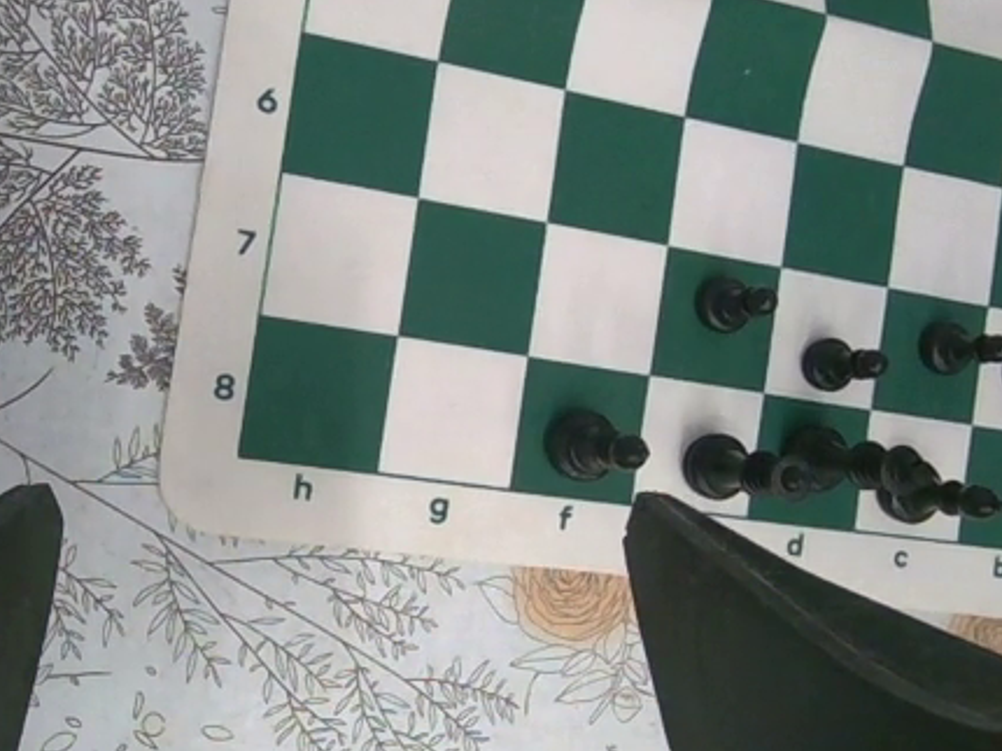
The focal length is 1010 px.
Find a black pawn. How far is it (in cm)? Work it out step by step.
Pixel: (593, 448)
Endpoints: (546, 445), (644, 445)
Apparent size = 644 - 546 = 98 px
Physical size ≈ 2.7 cm
Distance from the camera = focal length * physical size / apparent size = 1010 * 2.7 / 98 = 27.8 cm
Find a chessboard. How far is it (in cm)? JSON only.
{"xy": [737, 115], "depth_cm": 28.7}
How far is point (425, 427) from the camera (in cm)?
26.9
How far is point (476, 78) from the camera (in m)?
0.27
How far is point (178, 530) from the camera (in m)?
0.26
